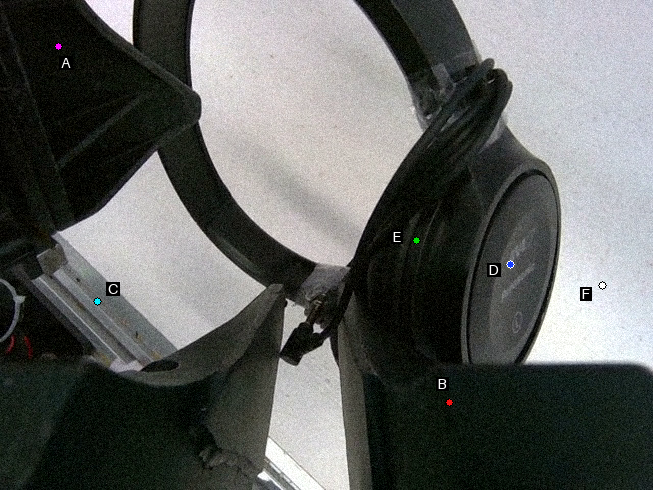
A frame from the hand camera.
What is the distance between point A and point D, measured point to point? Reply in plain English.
Between point A and point D, the distance is 14.6cm.
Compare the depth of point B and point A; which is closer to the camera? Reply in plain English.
Of the two, point B and point A, the one nearest the camera is point B.
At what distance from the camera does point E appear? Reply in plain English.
The range from the camera to point E is 11.7cm.
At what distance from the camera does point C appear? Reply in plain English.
Along the camera's viewing axis, point C is 38.9cm out.
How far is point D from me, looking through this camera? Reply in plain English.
Looking through the camera, point D is about 12.8cm away.
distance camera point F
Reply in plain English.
Point F has a depth from the camera of 30.3cm.
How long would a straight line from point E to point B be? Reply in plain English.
The estimated distance from point B to point E is 8.7cm.
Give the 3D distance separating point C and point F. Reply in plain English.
From point C to point F it is 44.6cm.
